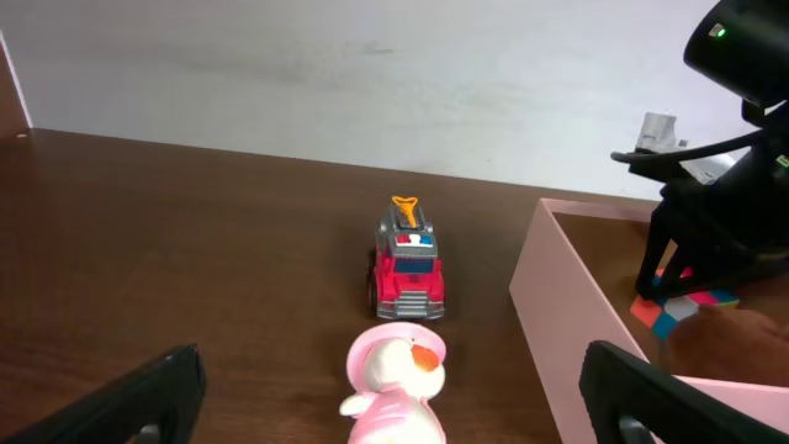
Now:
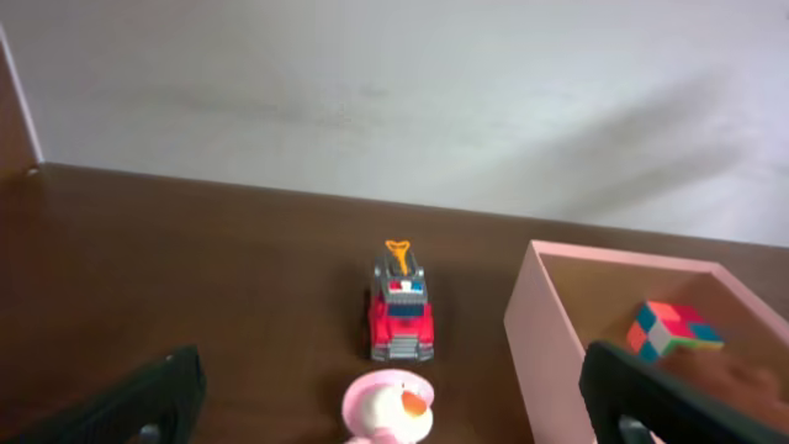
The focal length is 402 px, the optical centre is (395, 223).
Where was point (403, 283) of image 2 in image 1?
[412, 236]
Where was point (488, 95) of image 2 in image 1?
[497, 52]
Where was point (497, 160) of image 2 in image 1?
[505, 123]
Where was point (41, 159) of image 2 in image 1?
[30, 125]
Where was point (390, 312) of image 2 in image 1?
[397, 267]
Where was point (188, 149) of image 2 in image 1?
[181, 113]
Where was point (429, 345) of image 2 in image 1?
[439, 303]
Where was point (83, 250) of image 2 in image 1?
[72, 213]
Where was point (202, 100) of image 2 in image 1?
[195, 59]
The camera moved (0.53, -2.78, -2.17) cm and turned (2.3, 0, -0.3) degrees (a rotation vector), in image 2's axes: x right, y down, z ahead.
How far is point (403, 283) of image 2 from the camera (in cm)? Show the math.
Match in image 1: (412, 236)
Lens distortion: small
Corrected for the turn = (412, 236) rotated by (-2.3, 0, 0.3) degrees = (412, 252)
Parallax in y = 252 − 283 = -31 px
Pixels from centre = 252 − 223 = 29 px
Depth = (focal length × move down − pixels from centre × move ahead) / parallax = (402 × (-2.78) − 29 × (-2.17)) / (-31) = (-1117.56 − (-62.93)) / (-31) = -1054.63 / (-31) = 34.0 cm
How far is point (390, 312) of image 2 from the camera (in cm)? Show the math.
Match in image 1: (397, 267)
Lens distortion: small
Corrected for the turn = (397, 267) rotated by (-2.3, 0, 0.3) degrees = (397, 283)
Parallax in y = 283 − 312 = -29 px
Pixels from centre = 283 − 223 = 60 px
Depth = (focal length × move down − pixels from centre × move ahead) / parallax = (402 × (-2.78) − 60 × (-2.17)) / (-29) = (-1117.56 − (-130.2)) / (-29) = -987.36 / (-29) = 34.0 cm
